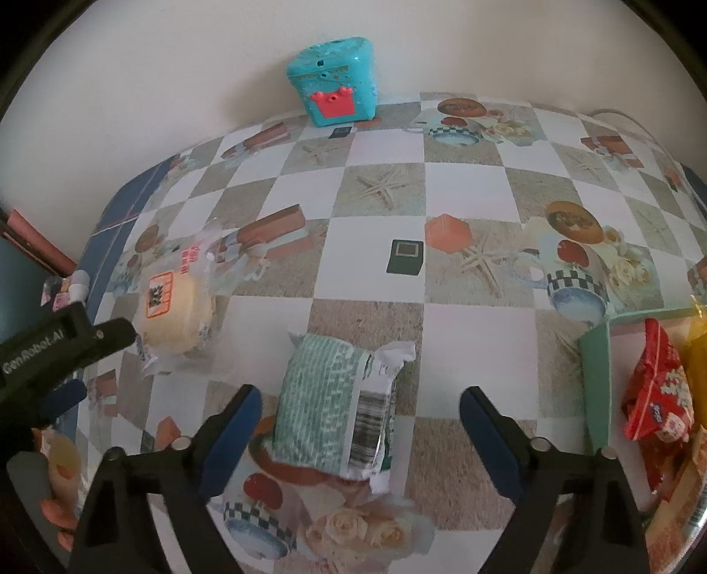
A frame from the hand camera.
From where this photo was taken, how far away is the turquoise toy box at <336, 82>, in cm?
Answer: 18.7
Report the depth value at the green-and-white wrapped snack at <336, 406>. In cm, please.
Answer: 11.1
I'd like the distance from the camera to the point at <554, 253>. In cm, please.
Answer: 14.1
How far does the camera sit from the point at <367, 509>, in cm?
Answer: 11.3
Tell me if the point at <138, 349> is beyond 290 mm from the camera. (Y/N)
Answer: N.
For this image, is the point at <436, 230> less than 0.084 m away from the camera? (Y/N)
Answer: N.
